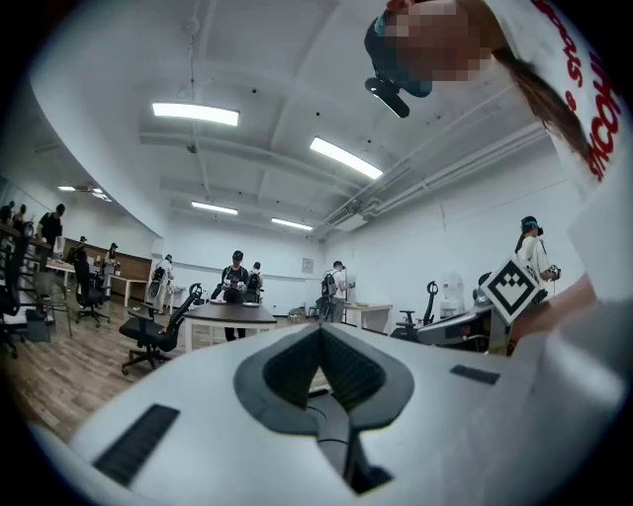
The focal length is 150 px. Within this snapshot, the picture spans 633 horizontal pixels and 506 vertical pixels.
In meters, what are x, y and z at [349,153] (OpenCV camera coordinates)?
(0.438, -1.353, 1.799)

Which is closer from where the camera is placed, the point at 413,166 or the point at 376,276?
the point at 413,166

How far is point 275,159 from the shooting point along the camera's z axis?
266.3 cm

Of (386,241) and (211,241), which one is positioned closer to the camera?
(386,241)

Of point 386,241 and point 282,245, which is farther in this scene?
point 282,245

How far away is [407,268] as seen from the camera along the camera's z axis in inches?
109.02

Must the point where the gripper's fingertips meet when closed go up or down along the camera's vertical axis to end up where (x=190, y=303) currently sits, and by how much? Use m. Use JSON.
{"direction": "down", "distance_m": 0.486}

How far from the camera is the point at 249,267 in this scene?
15.370ft

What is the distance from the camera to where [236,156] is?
2315 mm

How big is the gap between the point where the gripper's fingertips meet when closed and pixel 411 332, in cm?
215.4

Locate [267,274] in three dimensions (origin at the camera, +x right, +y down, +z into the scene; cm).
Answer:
(-170.4, 74.5, 491.6)

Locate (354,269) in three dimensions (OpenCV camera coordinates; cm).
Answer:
(107.6, 49.1, 424.6)

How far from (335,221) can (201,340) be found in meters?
4.05

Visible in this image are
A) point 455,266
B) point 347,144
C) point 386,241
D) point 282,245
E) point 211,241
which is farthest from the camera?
point 282,245

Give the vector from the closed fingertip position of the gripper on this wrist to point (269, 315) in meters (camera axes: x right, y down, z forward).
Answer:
(-0.507, 0.607, 1.335)

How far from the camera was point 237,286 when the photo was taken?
82.06 inches

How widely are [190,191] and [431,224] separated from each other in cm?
565.8

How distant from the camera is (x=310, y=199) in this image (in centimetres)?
398.6

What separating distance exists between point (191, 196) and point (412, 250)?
5.51m

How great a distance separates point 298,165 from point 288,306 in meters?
4.41

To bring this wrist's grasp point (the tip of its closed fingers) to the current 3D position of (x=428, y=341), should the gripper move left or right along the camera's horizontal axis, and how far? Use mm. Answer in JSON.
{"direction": "right", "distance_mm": 166}

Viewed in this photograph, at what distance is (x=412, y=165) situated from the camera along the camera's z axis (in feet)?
8.39

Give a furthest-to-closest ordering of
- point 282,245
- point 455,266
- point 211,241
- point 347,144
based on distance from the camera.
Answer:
point 282,245 → point 211,241 → point 347,144 → point 455,266

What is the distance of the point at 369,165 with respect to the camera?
196.2cm

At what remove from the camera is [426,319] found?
1.61 metres

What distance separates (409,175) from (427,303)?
8.828 feet

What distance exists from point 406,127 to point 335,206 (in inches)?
105.05
